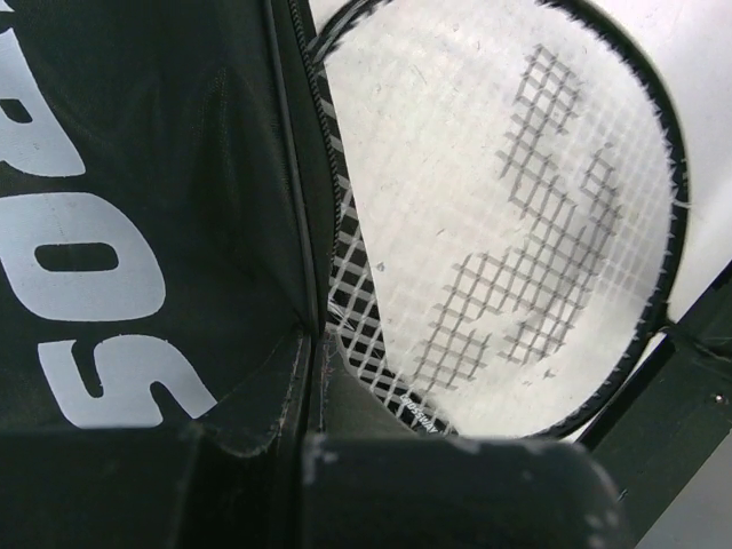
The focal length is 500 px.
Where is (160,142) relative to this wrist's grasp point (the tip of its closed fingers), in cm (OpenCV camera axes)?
(-6.4, -7.0, 3.8)

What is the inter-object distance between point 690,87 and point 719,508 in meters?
0.406

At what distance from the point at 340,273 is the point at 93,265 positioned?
113 millimetres

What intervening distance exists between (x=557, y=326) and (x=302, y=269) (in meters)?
0.209

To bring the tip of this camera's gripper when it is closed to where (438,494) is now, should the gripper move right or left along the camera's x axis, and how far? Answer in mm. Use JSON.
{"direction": "right", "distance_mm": 20}

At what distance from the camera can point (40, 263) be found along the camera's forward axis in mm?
185

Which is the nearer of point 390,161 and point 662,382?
point 390,161

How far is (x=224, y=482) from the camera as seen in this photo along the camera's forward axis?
43mm

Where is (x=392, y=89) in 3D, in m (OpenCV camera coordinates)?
(0.012, -0.088, 0.237)

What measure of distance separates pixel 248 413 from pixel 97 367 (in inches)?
6.08

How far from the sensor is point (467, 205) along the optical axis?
273mm

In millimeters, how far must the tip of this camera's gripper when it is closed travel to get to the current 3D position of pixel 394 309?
125

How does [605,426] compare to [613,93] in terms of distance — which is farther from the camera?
[605,426]

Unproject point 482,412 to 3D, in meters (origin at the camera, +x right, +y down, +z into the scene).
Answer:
(0.074, 0.088, 0.320)

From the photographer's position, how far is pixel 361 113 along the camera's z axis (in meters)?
0.233

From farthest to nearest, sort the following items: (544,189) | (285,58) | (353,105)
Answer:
(544,189) > (353,105) > (285,58)

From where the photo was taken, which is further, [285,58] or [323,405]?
[285,58]

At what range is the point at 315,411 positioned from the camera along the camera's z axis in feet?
0.274

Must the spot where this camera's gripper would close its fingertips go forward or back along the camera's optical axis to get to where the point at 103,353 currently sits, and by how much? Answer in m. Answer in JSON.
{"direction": "forward", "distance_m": 0.054}

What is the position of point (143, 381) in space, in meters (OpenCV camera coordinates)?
(-0.098, 0.047, 0.211)

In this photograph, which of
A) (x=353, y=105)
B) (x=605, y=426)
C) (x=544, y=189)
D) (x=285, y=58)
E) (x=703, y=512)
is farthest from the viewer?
(x=703, y=512)

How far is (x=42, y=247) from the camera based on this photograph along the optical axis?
184mm

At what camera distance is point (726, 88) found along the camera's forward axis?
341 millimetres

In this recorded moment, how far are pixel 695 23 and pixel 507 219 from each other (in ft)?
0.564

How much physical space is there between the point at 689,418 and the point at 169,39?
0.471 meters

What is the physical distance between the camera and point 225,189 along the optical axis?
7.58 inches

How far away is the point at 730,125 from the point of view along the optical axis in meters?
0.352
